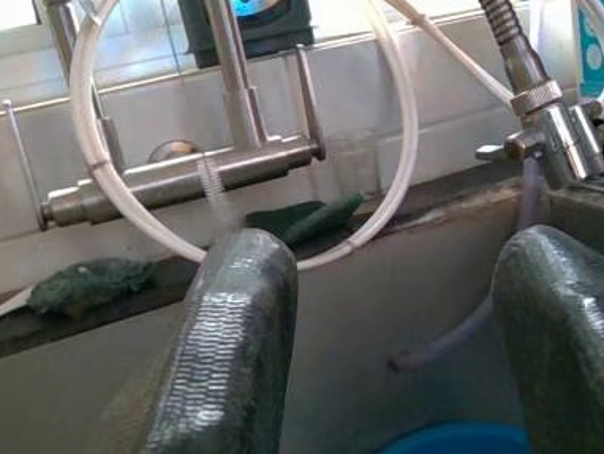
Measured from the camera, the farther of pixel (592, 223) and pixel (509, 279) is pixel (592, 223).
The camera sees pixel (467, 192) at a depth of 475 millimeters.
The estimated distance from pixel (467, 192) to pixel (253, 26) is 200 millimeters.
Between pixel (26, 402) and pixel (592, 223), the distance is 377 millimeters.
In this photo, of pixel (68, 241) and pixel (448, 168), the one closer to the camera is pixel (68, 241).
